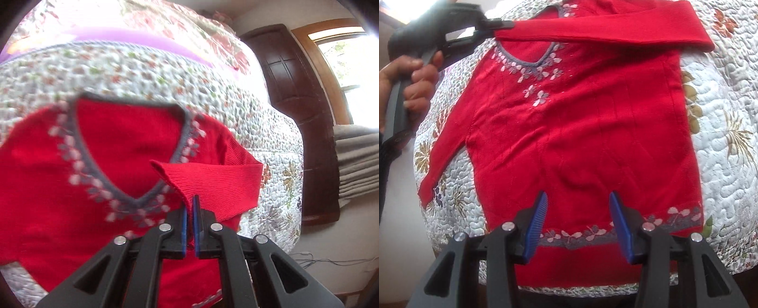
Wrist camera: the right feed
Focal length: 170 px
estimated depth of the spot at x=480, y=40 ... 184 mm.
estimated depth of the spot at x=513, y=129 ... 286 mm.
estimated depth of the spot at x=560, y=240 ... 238 mm.
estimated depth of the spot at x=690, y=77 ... 174 mm.
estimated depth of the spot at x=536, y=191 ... 258 mm.
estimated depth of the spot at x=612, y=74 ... 219 mm.
